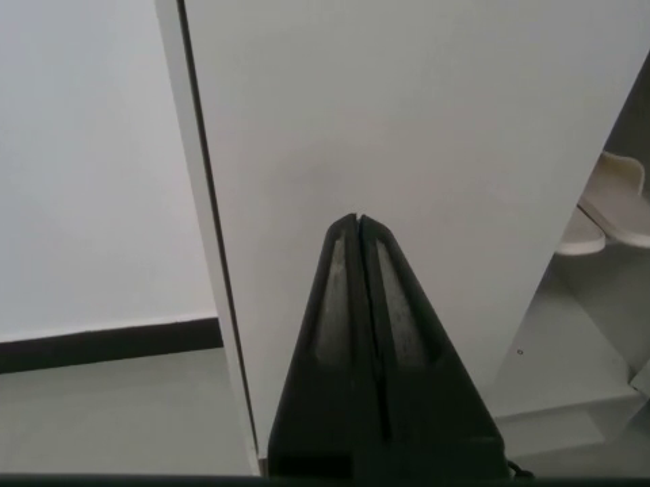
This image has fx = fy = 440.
- camera depth of the spot at pixel (522, 298): 33.3cm.
- the spot at pixel (48, 429) to the spot at pixel (439, 58) straight line: 68.8cm.
- direct distance the spot at pixel (350, 99)–the spot at pixel (522, 298): 21.7cm.
